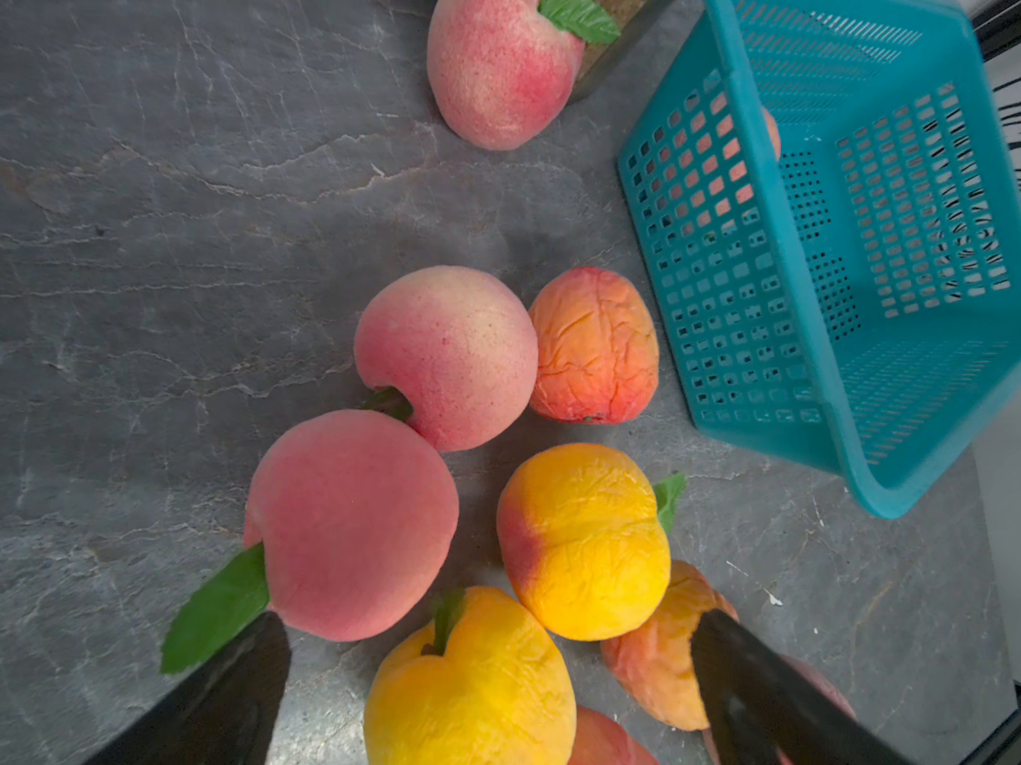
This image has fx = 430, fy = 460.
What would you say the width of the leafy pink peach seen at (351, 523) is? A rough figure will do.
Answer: 7 cm
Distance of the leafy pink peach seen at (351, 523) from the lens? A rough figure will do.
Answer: 12 cm
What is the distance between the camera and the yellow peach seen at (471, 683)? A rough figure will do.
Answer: 14 cm
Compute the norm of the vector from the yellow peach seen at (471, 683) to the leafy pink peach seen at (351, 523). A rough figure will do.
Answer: 7 cm
